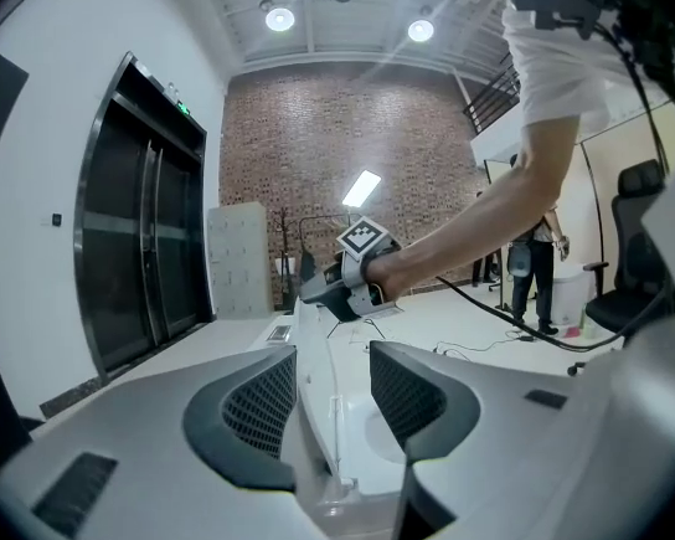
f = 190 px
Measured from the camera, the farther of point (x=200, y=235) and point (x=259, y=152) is point (x=259, y=152).
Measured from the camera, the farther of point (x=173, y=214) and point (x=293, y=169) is point (x=293, y=169).
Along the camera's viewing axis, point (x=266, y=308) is 2.81 metres out.
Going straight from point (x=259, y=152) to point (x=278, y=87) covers 1.69 metres.
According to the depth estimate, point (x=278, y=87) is 2.84 metres from the camera.
